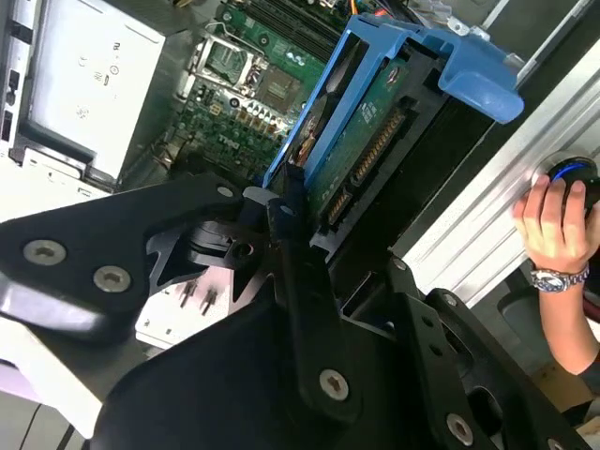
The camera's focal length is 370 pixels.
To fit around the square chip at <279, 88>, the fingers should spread 4.2 centimeters.
